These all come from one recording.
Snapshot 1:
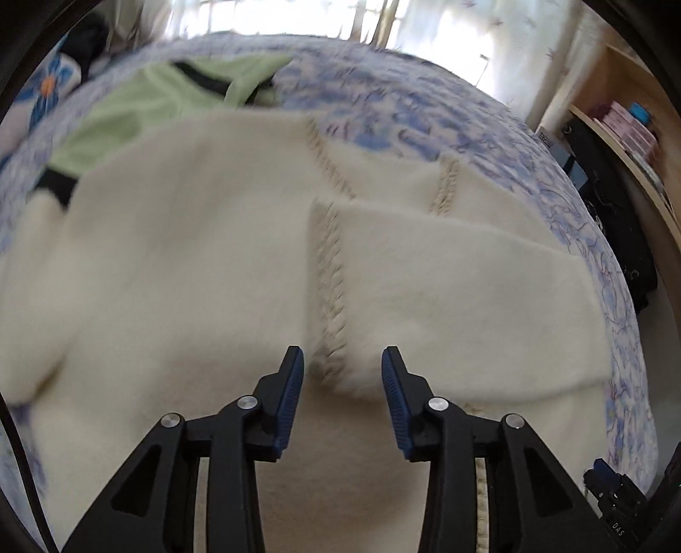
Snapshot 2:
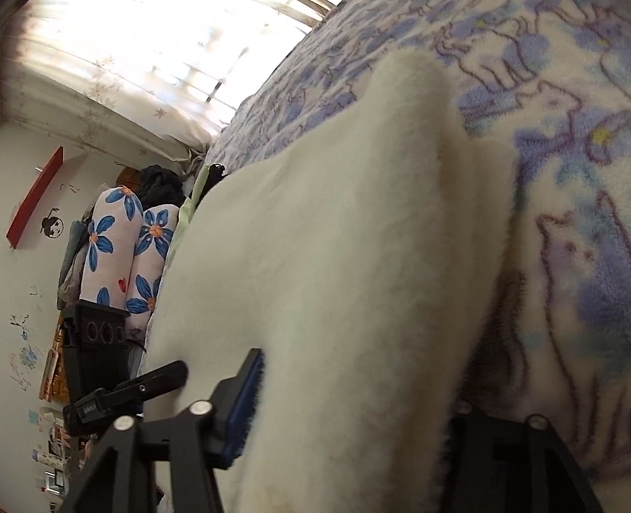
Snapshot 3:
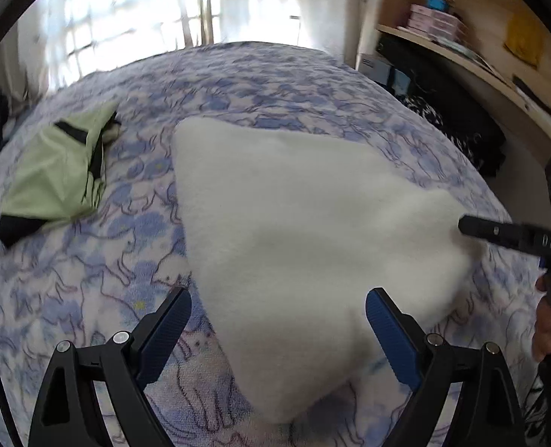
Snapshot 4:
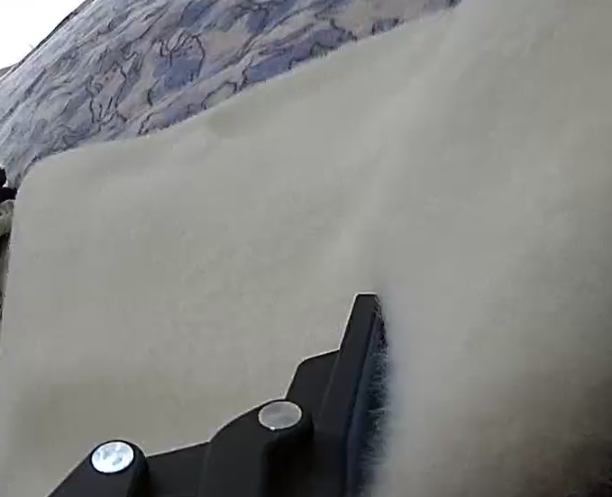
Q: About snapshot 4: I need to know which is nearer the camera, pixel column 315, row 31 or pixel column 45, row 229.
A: pixel column 45, row 229
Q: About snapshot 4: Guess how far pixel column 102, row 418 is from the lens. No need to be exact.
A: around 16 centimetres
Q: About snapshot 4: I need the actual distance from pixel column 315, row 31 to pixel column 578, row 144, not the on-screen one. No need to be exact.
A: around 37 centimetres
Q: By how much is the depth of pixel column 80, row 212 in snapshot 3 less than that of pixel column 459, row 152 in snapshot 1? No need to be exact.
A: 7 centimetres
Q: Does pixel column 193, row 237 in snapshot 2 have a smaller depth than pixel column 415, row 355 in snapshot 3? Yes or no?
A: no
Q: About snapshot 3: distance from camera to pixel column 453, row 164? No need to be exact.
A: around 40 centimetres
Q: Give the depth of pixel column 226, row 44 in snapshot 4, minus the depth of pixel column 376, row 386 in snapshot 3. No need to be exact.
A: 33 centimetres
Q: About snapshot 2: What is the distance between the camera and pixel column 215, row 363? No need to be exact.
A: around 14 centimetres
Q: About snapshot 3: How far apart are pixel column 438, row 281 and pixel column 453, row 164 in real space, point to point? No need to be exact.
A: around 41 centimetres
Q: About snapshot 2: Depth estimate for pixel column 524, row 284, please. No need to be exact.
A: around 8 centimetres
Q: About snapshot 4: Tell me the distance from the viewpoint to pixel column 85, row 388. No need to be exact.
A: around 17 centimetres
